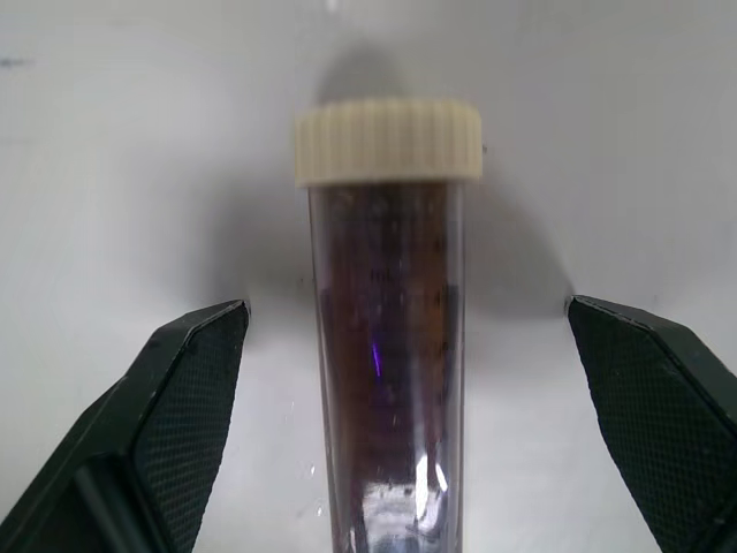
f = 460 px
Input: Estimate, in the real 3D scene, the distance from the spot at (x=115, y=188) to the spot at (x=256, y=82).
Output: 3.7 centimeters
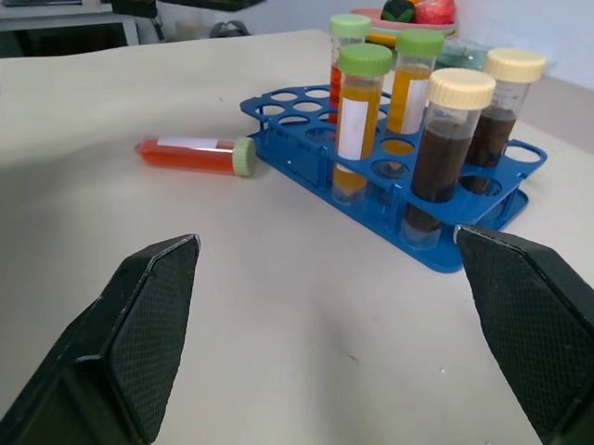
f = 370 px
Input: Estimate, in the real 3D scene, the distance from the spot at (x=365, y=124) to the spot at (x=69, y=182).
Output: 25.9 centimeters
